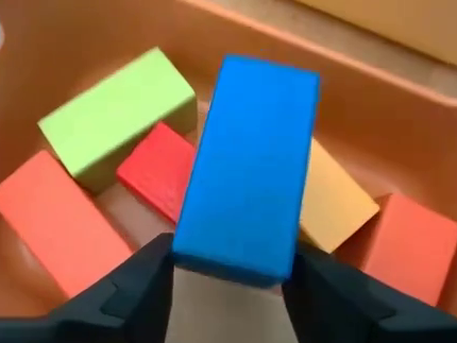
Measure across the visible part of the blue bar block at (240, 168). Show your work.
Real size ≈ 2.9 cm
Edge pixels: (196, 158), (303, 183)
Size in pixels = sqrt((303 - 196)^2 + (183 - 158)^2) = 110 px
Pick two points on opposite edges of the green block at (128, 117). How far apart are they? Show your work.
Real size ≈ 6.0 cm
Edge pixels: (62, 161), (184, 80)
Size in pixels = sqrt((184 - 62)^2 + (161 - 80)^2) = 146 px
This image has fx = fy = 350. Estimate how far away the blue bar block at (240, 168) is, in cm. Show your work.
Distance = focal length * real size / size in pixels = 350 * 2.9 / 110 = 9.2 cm
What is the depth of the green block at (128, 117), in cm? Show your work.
Distance = focal length * real size / size in pixels = 350 * 6.0 / 146 = 14.4 cm
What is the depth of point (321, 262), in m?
0.082
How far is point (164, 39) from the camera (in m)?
0.154
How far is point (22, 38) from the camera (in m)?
0.129
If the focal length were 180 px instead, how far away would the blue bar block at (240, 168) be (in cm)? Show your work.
Distance = focal length * real size / size in pixels = 180 * 2.9 / 110 = 4.7 cm
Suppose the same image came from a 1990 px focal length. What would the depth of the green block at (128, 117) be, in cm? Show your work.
Distance = focal length * real size / size in pixels = 1990 * 6.0 / 146 = 81.8 cm
